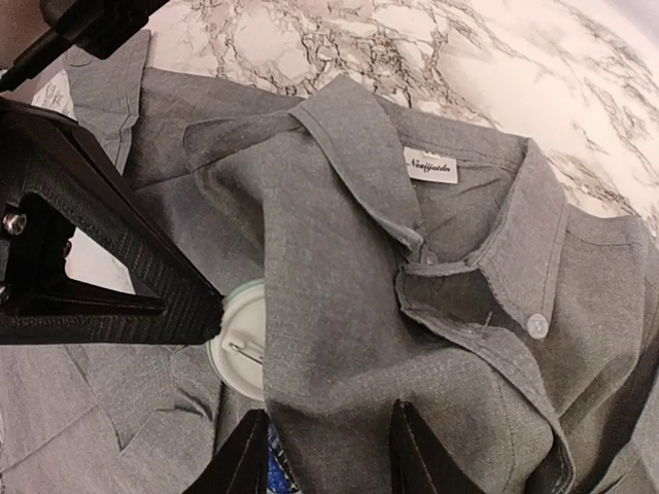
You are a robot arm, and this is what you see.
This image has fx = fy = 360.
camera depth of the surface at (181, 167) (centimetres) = 21.9
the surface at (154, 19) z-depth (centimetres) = 30.9
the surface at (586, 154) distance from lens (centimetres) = 19.4
